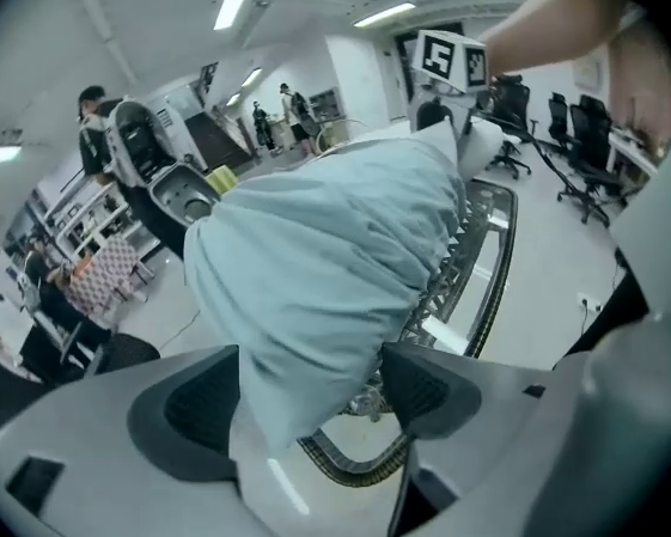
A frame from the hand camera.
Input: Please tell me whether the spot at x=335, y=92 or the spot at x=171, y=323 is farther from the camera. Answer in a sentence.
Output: The farther one is the spot at x=335, y=92.
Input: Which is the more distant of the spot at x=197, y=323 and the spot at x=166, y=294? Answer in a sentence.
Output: My answer is the spot at x=166, y=294.
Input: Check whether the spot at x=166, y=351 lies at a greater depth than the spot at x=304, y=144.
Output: No
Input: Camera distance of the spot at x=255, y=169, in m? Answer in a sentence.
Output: I'd say 3.27 m.
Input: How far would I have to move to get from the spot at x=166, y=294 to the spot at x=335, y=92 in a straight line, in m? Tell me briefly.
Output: Close to 4.41 m.
